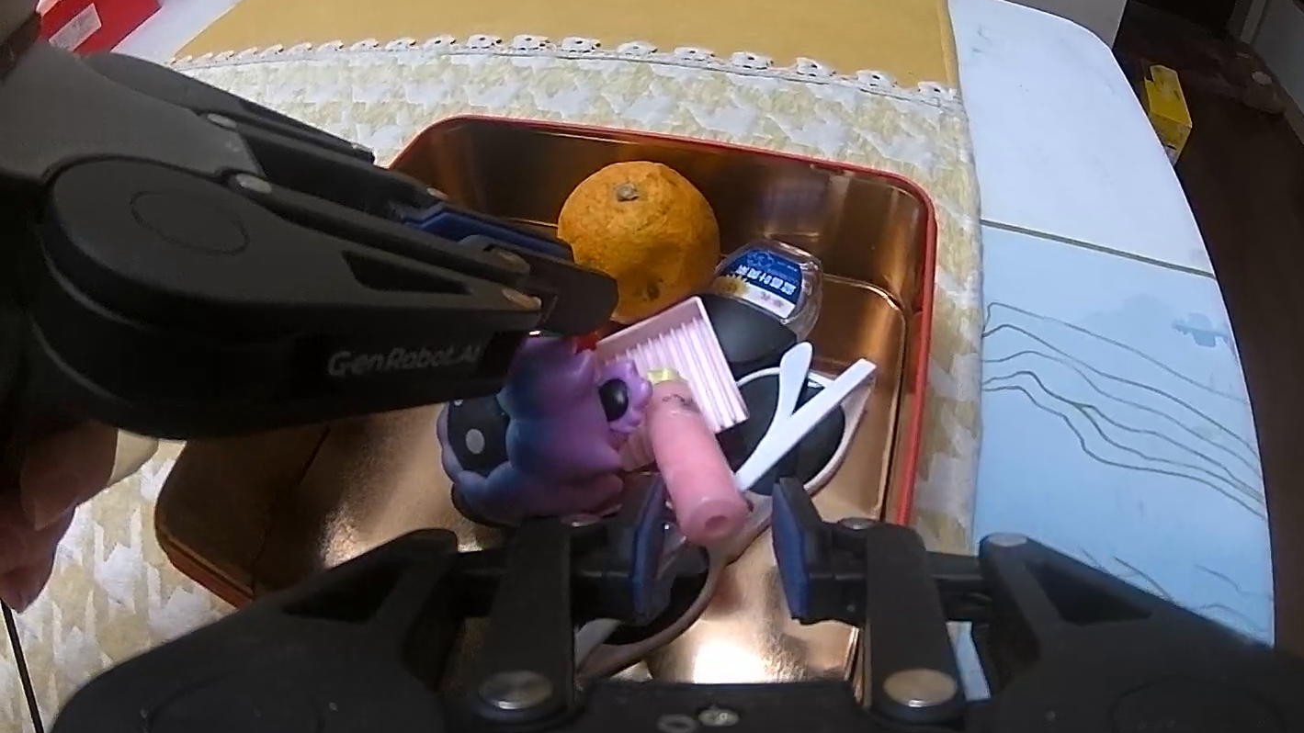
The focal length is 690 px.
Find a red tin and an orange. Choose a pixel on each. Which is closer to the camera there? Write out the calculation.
Red tin: pixel (924, 295), depth ~ 17.6 cm
Orange: pixel (640, 235), depth ~ 20.2 cm
Compare the depths: 17.6 < 20.2
Closer: red tin
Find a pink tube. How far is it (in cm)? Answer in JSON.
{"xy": [695, 465], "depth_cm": 14.9}
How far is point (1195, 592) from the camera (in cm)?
18.1
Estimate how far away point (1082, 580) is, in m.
0.07
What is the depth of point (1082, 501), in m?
0.21
